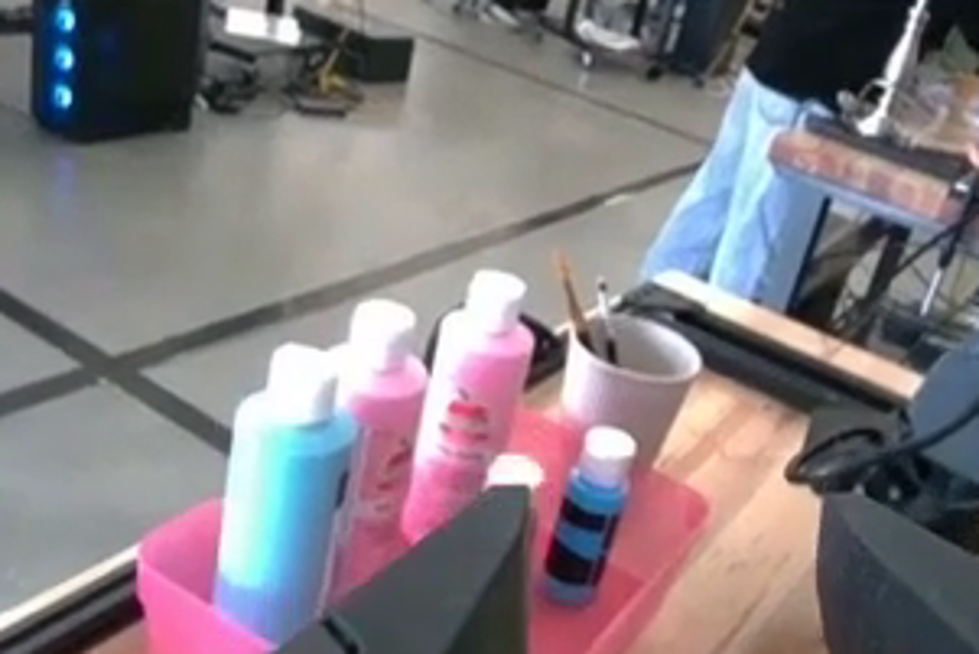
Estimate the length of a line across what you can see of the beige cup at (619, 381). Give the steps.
Physical size ≈ 7.2 cm
Endpoints: (569, 356), (677, 410)
Size in pixels = sqrt((677 - 569)^2 + (410 - 356)^2) = 121 px
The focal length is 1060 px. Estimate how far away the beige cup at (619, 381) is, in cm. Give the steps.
Depth = focal length * physical size / size in pixels = 1060 * 7.2 / 121 = 63.1 cm
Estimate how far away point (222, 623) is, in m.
0.42
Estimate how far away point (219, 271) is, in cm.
281.4
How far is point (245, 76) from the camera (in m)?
4.11
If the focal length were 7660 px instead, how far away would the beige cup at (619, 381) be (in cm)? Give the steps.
Depth = focal length * physical size / size in pixels = 7660 * 7.2 / 121 = 455.8 cm
